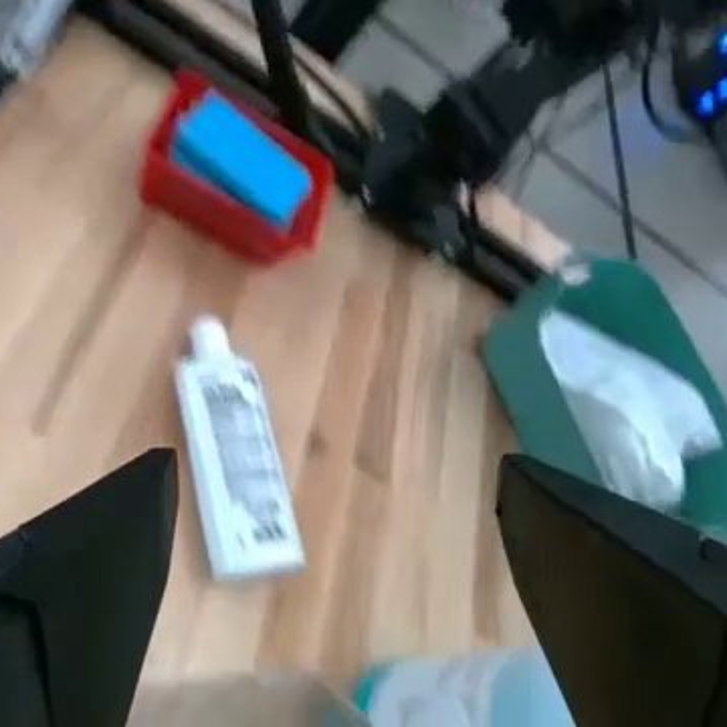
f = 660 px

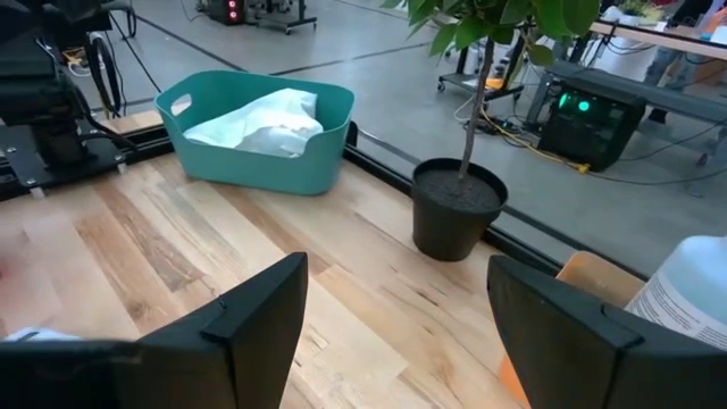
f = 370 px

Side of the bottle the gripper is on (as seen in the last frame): left
